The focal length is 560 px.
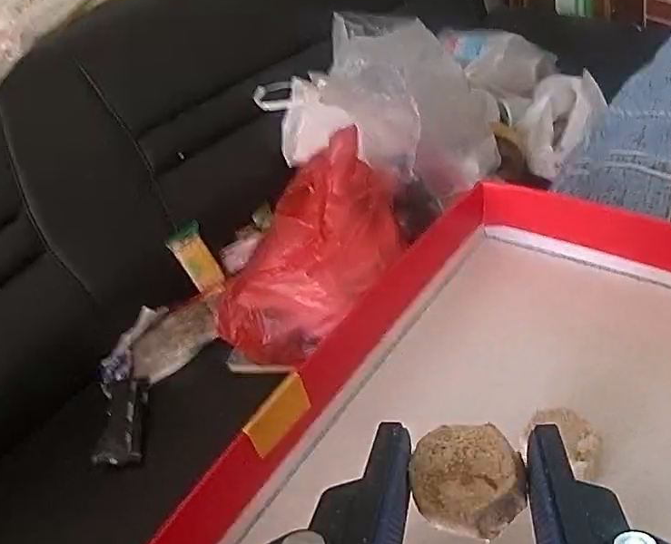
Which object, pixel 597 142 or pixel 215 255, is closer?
pixel 597 142

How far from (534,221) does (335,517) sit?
0.17 meters

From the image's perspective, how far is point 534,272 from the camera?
8.46 inches

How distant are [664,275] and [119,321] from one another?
30.52 inches

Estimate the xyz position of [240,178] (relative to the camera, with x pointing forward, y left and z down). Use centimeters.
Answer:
(89.6, 15.8, -15.0)

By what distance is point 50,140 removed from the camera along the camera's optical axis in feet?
2.49

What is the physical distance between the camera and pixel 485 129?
2.417ft

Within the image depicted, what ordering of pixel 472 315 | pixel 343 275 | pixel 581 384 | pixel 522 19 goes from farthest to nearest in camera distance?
pixel 522 19
pixel 343 275
pixel 472 315
pixel 581 384

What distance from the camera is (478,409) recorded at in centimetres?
17.1

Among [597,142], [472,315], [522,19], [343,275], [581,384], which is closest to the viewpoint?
[581,384]

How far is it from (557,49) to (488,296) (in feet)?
3.26

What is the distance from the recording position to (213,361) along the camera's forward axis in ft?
2.38

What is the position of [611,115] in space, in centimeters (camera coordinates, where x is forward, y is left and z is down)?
(31.4, -17.0, -10.2)

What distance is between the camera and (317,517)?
89 mm

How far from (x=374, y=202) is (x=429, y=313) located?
0.44 meters

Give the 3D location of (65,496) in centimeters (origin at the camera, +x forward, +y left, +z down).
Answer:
(62.9, 36.7, 27.7)

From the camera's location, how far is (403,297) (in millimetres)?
202

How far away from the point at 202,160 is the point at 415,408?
77.9cm

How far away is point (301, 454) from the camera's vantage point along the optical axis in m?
0.17

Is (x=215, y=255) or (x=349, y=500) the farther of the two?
(x=215, y=255)

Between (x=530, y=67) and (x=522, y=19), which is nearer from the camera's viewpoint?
(x=530, y=67)

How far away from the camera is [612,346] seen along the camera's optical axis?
17.8cm

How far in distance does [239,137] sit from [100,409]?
47.4cm
